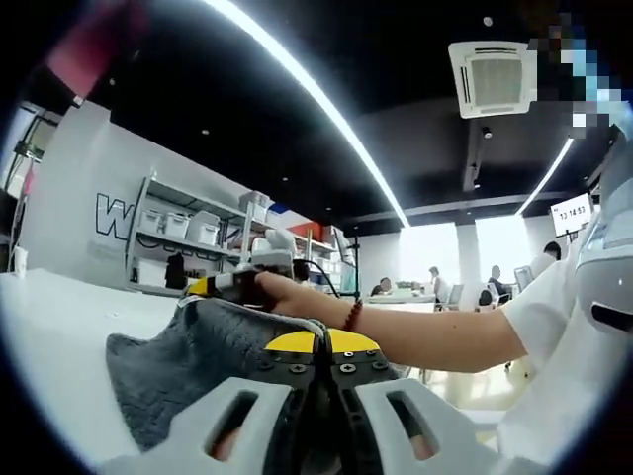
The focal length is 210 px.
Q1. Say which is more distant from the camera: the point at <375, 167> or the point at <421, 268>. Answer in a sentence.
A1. The point at <421, 268> is further away.

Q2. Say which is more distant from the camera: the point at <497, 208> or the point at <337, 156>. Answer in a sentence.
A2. The point at <497, 208> is further away.

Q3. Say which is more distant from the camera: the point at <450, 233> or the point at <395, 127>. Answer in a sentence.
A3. The point at <450, 233> is further away.

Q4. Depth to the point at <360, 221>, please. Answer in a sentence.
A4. Its depth is about 570 cm.

